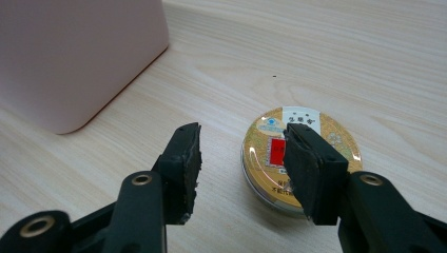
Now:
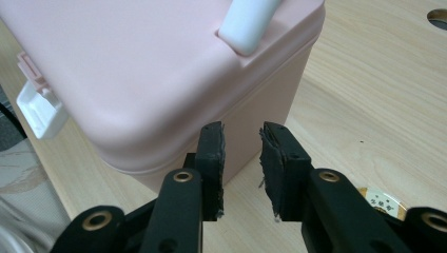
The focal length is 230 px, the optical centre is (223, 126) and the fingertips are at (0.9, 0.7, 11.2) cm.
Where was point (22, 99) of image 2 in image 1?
out of view
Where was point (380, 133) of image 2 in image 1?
[291, 65]
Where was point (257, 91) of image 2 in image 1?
out of view
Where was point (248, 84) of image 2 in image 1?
out of view
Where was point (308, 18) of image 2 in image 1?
out of view
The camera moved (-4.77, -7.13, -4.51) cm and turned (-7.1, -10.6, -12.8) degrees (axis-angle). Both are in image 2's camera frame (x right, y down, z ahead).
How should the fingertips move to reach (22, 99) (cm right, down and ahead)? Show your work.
In image 1: out of view, so can't triangulate
Depth ~ 16.0 cm
Right of the camera = (x - centre x) * depth / focal length = (22 - 223) * 16.0 / 230 = -14.0 cm
Down from the camera = (y - centre y) * depth / focal length = (99 - 126) * 16.0 / 230 = -1.9 cm
Offset = (right, down, depth) - fingertips = (-14.0, -1.9, 16.0) - (0.9, 0.7, 11.2) = (-14.9, -2.6, 4.8) cm
Between the fingers? no
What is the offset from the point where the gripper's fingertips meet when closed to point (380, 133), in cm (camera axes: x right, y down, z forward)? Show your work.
In image 1: (291, 65)
Lens distortion: small
With the camera's turn undone = (291, 65) rotated by (7.1, 10.6, 12.8) degrees = (361, 51)
Disparity in y = 51 - 133 = -82 px
Pixels from centre = 51 - 126 = -75 px
Depth = (focal length * move down - pixels from centre * move ahead) / disparity = (230 * (-7.13) - (-75) * (-4.51)) / (-82) = (-1639.9 - 338.25) / (-82) = -1978.15 / (-82) = 24.1 cm
Right of the camera ~ 16.6 cm
Down from the camera ~ 0.8 cm
Offset = (right, down, depth) - fingertips = (16.6, 0.8, 24.1) - (0.9, 0.7, 11.2) = (15.7, 0.1, 12.9) cm
Between the fingers? no
